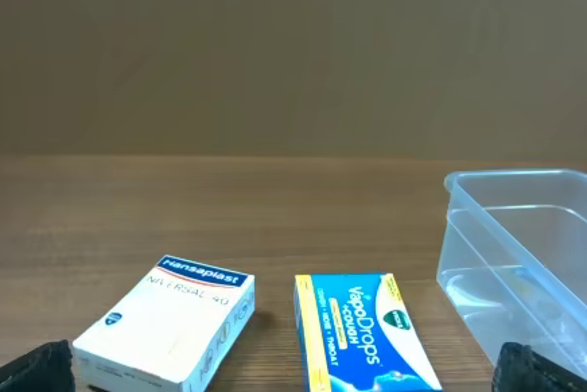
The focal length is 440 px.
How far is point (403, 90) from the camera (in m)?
0.57
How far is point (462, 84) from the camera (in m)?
0.57
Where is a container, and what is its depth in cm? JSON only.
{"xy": [576, 276], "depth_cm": 37.1}
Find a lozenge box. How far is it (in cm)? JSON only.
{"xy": [370, 375], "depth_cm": 26.8}
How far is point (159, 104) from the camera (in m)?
0.58
